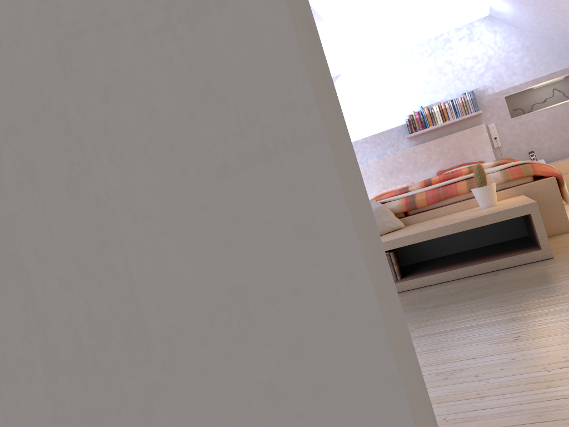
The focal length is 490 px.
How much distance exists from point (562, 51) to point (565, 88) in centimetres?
49

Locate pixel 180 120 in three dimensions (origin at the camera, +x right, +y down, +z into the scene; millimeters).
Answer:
(-209, -186, 993)

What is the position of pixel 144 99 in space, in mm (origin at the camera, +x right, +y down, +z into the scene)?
(-288, -236, 1017)

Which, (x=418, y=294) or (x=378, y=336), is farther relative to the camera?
(x=418, y=294)

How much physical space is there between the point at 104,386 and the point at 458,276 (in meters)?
2.10

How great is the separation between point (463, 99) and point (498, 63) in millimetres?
605

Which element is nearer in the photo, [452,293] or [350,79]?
[452,293]

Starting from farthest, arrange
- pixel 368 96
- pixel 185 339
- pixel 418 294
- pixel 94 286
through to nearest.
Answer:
1. pixel 368 96
2. pixel 418 294
3. pixel 94 286
4. pixel 185 339

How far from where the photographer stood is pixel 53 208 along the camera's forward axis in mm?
1125

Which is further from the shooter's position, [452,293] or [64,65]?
[452,293]

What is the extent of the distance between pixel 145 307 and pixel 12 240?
393 mm

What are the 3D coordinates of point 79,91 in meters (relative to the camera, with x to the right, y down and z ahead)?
(-0.45, -0.27, 1.07)

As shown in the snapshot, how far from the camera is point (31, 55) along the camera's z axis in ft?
3.63

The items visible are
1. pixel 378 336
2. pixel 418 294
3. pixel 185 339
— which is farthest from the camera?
pixel 418 294

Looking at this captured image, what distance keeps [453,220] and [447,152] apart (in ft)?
11.3

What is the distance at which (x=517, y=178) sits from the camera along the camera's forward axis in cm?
324

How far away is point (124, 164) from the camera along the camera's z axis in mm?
1048

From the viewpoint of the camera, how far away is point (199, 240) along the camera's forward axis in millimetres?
1005

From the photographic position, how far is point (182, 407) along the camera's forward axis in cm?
106

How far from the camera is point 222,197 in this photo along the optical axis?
0.98m

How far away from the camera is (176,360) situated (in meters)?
1.05

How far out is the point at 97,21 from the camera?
3.41 ft

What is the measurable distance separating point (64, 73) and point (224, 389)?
0.76m
